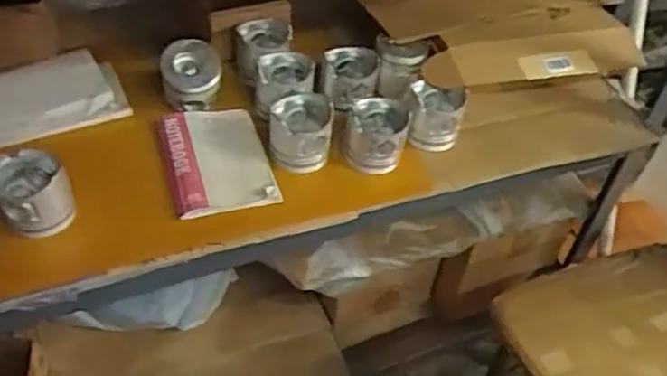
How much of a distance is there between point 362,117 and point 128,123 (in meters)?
0.365

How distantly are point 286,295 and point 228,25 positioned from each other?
2.003ft

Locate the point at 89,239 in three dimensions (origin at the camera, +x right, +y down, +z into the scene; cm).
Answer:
(-33.0, 6.9, 95.0)

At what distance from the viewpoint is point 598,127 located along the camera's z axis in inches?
46.54

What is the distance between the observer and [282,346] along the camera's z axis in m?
1.373

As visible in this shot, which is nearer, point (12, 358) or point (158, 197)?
point (158, 197)

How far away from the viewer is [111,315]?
1.315m

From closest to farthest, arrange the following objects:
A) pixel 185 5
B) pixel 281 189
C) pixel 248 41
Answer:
pixel 281 189
pixel 248 41
pixel 185 5

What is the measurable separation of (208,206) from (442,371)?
77.4 cm

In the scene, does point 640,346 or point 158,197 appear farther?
point 640,346

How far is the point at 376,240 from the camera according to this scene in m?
1.247

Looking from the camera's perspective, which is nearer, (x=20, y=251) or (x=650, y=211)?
(x=20, y=251)

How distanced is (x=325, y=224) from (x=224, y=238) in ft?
0.473

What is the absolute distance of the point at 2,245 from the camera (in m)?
0.945

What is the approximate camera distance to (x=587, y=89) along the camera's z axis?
1.223m

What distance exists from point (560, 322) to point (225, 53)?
714 millimetres

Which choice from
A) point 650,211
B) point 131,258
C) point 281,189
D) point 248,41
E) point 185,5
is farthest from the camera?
point 650,211

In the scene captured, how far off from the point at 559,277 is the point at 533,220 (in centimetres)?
14.2

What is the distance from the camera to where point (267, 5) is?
1.166m

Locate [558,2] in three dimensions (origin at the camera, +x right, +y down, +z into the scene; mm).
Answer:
(394, -326, 1234)

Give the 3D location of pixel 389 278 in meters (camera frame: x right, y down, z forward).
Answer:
(0.113, 0.184, 1.427)

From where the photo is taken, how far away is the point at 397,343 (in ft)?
4.782

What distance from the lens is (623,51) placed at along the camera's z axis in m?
1.145
